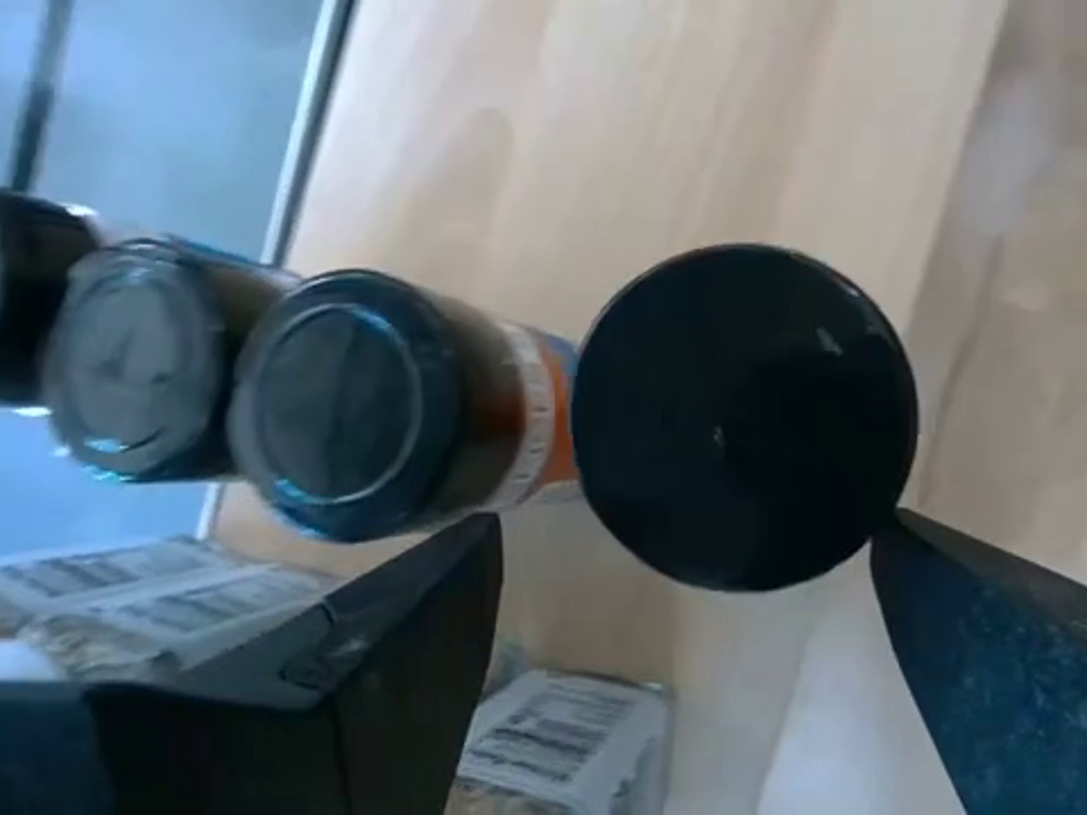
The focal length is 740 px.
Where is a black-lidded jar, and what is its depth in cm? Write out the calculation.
Location: (168, 302)
Opposite edges: (120, 479), (193, 246)
Apparent size = √((193 - 120)² + (479 - 246)²) = 244 px
True size ≈ 4.3 cm
Depth = focal length · true size / apparent size = 740 · 4.3 / 244 = 13.0 cm
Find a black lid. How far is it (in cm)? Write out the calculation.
Location: (741, 383)
Opposite edges: (571, 417), (916, 417)
Apparent size = 916 - 571 = 345 px
True size ≈ 4.3 cm
Depth = focal length · true size / apparent size = 740 · 4.3 / 345 = 9.2 cm
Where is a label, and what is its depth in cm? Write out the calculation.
Location: (542, 478)
Opposite edges: (531, 500), (545, 335)
Apparent size = √((545 - 531)² + (500 - 335)²) = 166 px
True size ≈ 3.4 cm
Depth = focal length · true size / apparent size = 740 · 3.4 / 166 = 15.2 cm
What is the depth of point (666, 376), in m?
0.094
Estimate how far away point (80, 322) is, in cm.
13.2
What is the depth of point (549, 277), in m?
0.218
